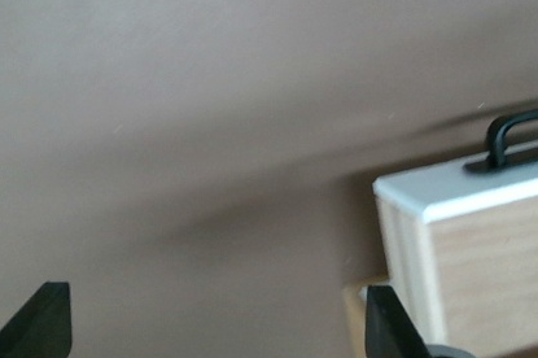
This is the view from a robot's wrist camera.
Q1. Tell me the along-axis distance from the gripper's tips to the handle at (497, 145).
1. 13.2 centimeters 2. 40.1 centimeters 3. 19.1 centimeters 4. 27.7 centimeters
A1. 3

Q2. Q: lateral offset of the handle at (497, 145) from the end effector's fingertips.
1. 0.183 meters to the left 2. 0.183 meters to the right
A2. 2

